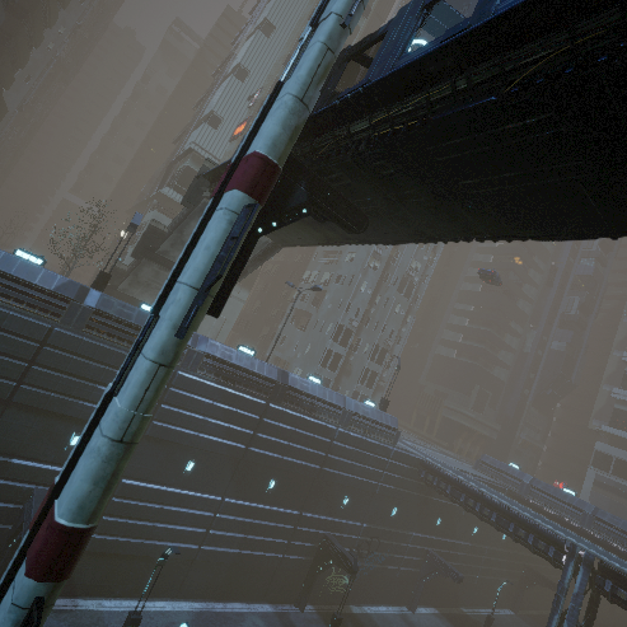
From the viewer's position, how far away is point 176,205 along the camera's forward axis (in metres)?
41.5

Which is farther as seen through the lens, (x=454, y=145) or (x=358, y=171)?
(x=358, y=171)

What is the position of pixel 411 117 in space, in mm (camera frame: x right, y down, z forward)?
(1985, -3951, 7878)

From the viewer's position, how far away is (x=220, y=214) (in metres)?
9.84

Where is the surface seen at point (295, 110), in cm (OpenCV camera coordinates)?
(-42, -516, 1016)

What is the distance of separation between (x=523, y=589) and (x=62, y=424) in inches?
1917

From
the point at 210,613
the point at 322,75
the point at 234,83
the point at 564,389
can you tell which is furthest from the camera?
the point at 564,389

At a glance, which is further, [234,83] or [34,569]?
[234,83]

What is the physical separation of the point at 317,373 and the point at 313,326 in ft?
20.3

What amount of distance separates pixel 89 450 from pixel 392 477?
89.8 feet

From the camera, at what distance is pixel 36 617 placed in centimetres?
832

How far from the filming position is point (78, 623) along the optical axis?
67.8ft

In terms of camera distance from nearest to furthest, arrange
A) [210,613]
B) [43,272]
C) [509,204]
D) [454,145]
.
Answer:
[454,145] < [509,204] < [43,272] < [210,613]

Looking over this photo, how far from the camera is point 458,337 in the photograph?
65034 millimetres

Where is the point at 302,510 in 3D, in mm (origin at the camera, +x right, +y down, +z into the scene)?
(-648, 13495, 28788)

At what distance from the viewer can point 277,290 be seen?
194 ft

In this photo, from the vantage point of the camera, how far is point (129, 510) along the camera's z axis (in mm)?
22666

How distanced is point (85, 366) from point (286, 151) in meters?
16.0

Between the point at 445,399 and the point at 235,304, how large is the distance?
116 feet

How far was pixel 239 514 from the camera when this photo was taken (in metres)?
25.9

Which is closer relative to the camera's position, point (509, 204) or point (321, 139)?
point (509, 204)

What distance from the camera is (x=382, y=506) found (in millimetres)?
32393

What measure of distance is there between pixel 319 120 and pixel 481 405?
59883 mm
